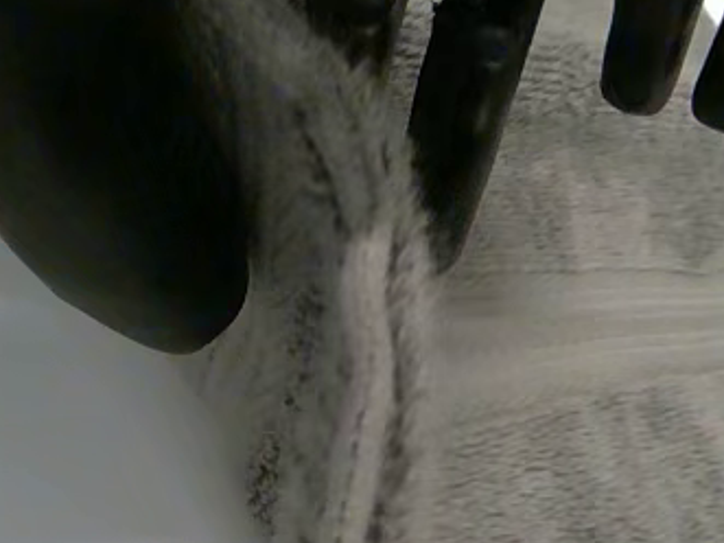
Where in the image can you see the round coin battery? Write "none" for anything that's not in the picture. none
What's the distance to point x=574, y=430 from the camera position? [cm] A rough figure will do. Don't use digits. Twenty-two centimetres.
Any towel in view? Yes.
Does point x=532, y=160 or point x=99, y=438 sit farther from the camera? Point x=532, y=160.
